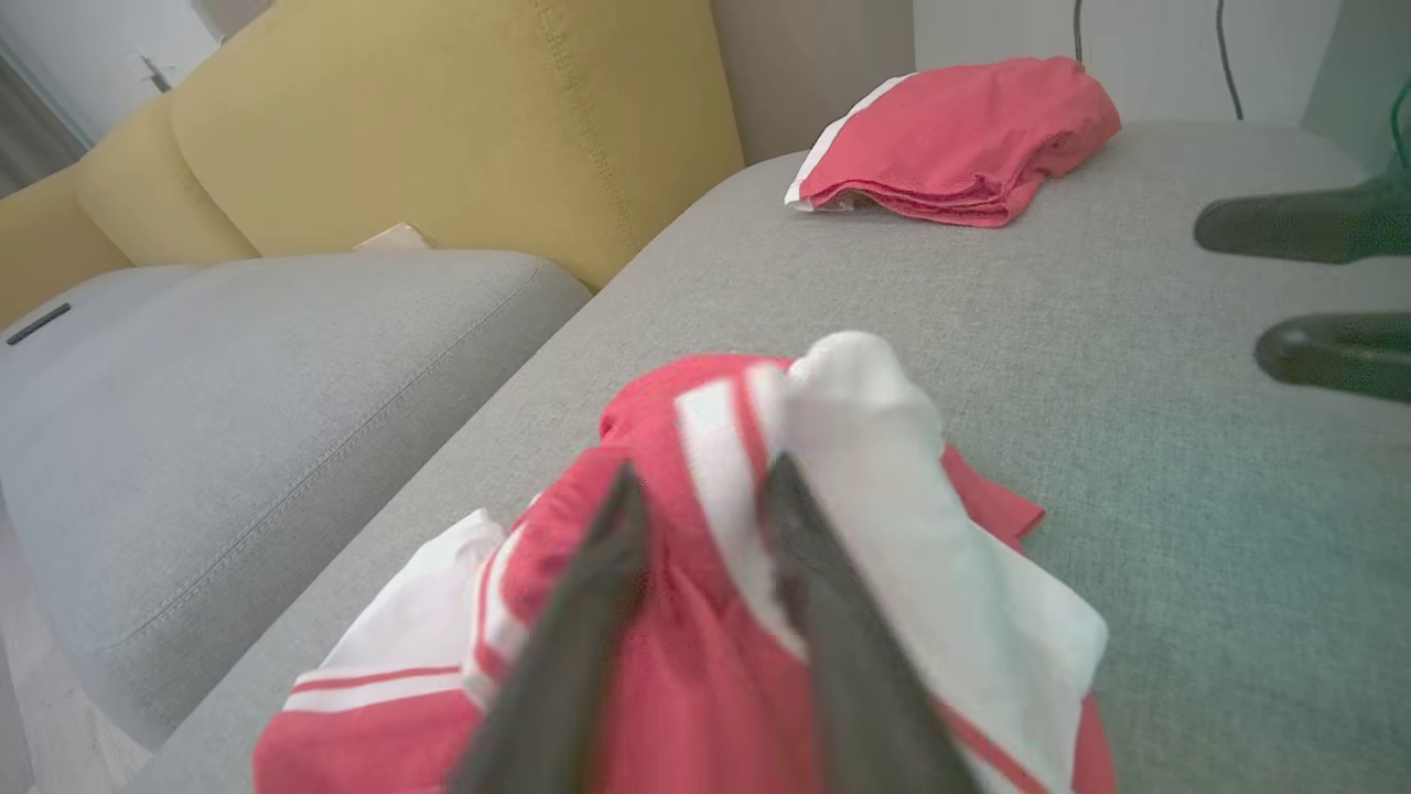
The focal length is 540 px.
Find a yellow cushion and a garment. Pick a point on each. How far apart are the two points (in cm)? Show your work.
Yellow cushion: at (507, 122), depth ≈ 56.6 cm
Garment: at (948, 147), depth ≈ 34.1 cm
Difference across the image ≈ 39.3 cm
Depth difference = 56.6 − 34.1 = 22.5 cm
Distance = √(difference across the image² + depth difference²) = √(39.3² + 22.5²) = 45.3 cm
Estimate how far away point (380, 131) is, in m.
0.67
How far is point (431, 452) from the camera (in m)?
0.48
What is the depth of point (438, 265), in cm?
64.5
